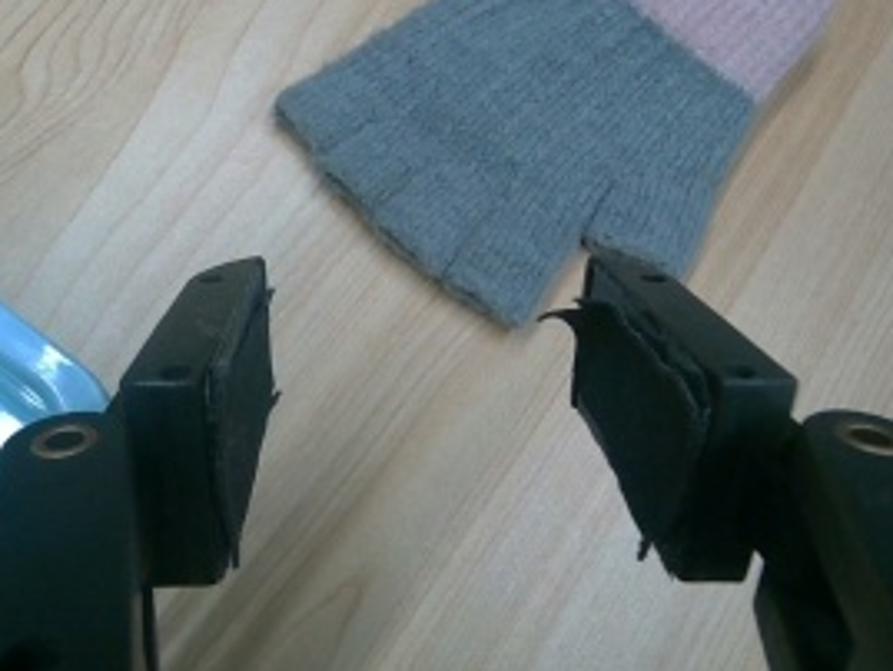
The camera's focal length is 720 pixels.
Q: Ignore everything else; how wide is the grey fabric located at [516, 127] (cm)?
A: 11.2 centimeters
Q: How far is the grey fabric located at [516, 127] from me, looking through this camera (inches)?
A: 8.2 inches
